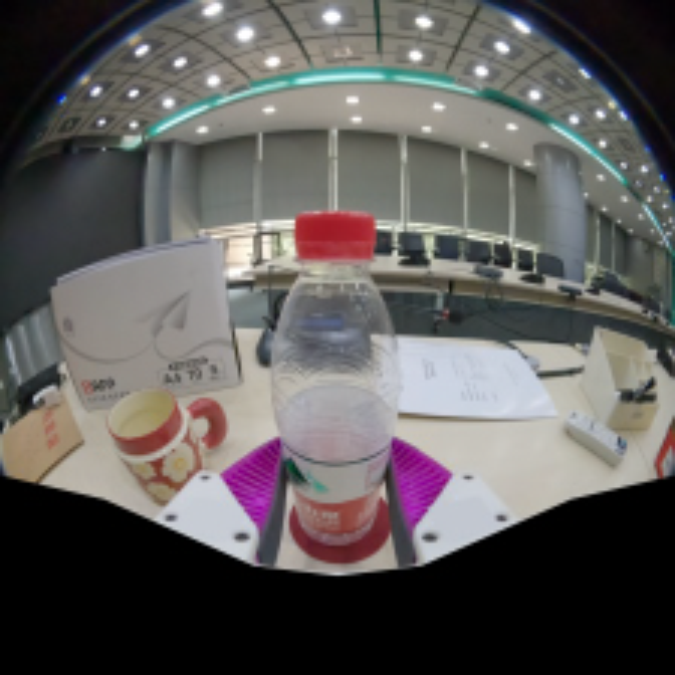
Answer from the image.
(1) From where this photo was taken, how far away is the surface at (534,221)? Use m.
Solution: 4.44
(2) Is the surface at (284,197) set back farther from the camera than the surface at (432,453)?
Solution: yes
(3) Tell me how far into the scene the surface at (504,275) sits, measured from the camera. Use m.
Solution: 1.63
